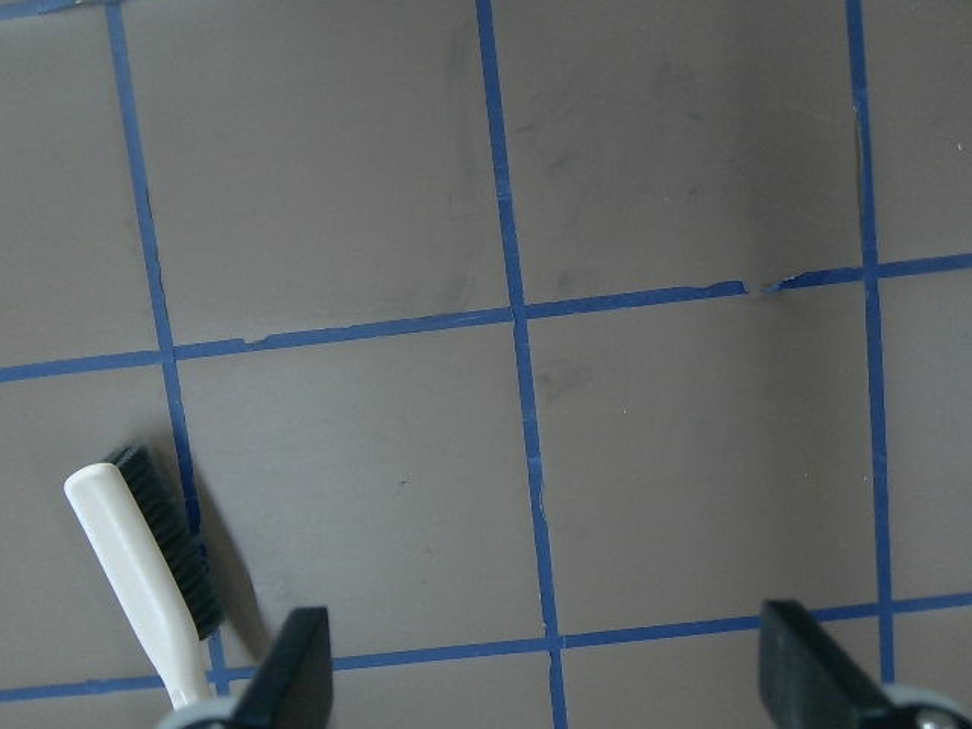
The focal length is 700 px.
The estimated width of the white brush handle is 1.4 in.
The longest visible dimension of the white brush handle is 6.7 in.
